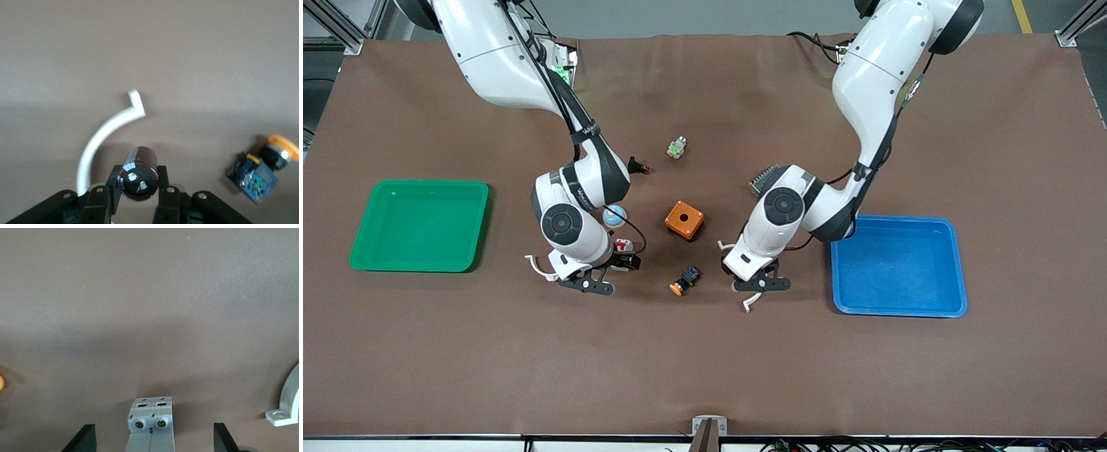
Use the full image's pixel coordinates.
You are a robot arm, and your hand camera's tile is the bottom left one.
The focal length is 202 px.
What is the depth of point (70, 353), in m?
0.192
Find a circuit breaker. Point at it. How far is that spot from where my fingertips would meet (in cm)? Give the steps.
Where the fingertips would meet: at (154, 427), depth: about 16.4 cm
Circuit breaker: at (150, 443), depth: about 15.5 cm
Ahead = object depth - fingertip depth = 15.5 - 16.4 = -0.9 cm
Right of the fingertips: about -0.3 cm
Down from the fingertips: about 0.9 cm
Straight-line distance = sqrt(ahead^2 + right^2 + down^2) = sqrt((-0.9)^2 + (-0.3)^2 + 0.9^2) = 1.3 cm
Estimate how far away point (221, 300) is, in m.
0.182
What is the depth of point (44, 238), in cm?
17.2
